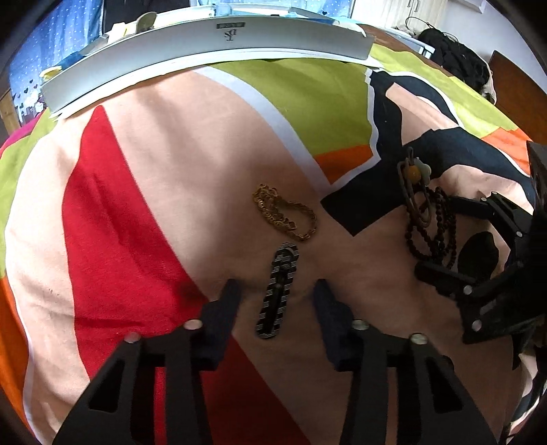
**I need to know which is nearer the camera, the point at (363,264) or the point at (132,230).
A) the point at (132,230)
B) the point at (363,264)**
A

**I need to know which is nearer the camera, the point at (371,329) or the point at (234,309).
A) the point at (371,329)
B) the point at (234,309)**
A

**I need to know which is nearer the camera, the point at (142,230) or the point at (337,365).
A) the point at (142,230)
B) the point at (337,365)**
B

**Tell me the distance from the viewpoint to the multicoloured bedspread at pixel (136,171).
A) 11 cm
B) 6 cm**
A

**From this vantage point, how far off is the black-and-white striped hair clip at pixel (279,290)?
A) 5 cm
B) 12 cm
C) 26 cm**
B

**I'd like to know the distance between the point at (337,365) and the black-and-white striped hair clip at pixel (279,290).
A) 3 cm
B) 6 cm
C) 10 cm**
B

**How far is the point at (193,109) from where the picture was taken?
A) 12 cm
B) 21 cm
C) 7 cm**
A

